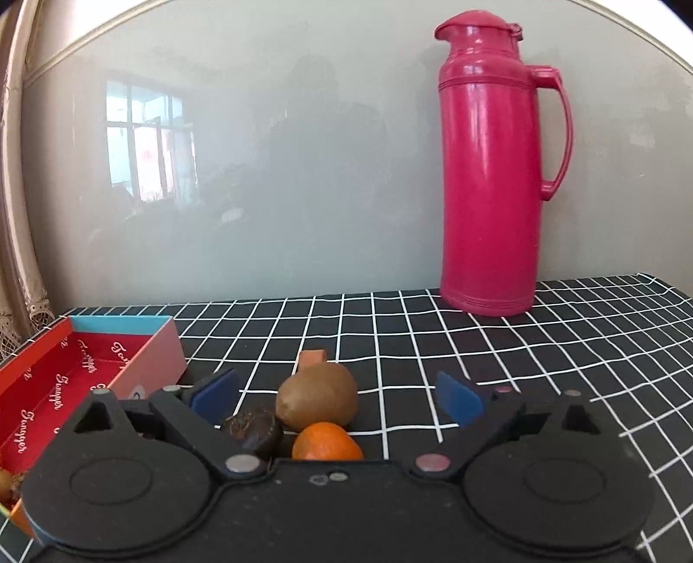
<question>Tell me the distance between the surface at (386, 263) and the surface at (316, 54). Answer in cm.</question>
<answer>Around 32.7cm.</answer>
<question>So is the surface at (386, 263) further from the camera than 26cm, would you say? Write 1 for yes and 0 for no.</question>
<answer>1</answer>
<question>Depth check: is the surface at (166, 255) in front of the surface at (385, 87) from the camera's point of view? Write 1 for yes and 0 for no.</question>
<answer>0</answer>
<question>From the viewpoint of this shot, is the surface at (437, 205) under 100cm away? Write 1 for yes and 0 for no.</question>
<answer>1</answer>
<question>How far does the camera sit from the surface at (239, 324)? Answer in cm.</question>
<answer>The camera is 38.6cm from the surface at (239, 324).</answer>
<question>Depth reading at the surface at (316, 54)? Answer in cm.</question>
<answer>Roughly 36.0cm.</answer>
